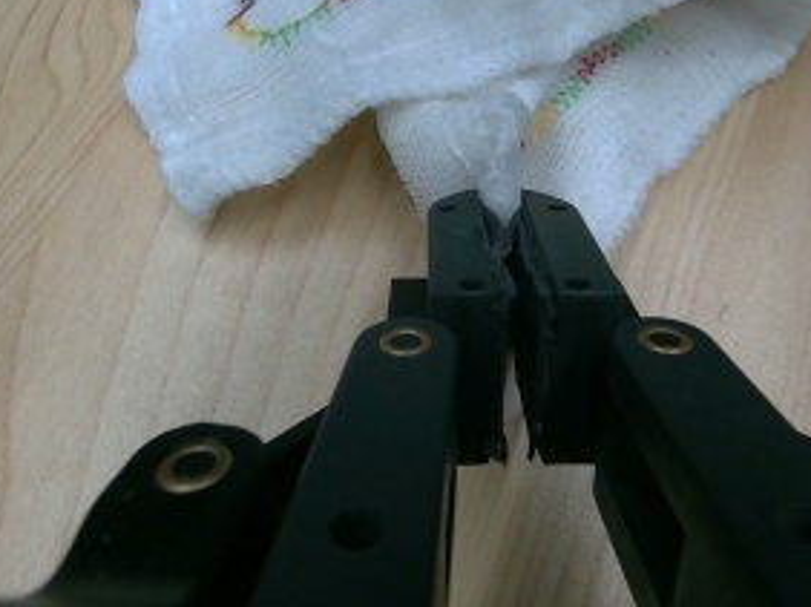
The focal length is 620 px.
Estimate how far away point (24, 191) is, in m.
0.125
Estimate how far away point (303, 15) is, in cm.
12.0
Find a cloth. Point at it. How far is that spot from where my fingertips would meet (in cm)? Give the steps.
Where the fingertips would meet: pixel (511, 297), depth ≈ 11.2 cm
Cloth: pixel (550, 41), depth ≈ 10.8 cm
Ahead = object depth − fingertip depth = 10.8 − 11.2 = -0.4 cm
Right of the fingertips ≈ 0.6 cm
Down from the fingertips ≈ -4.5 cm
Total distance = √(ahead² + right² + down²) = √((-0.4)² + 0.6² + (-4.5)²) = 4.6 cm
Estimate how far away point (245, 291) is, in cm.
11.7
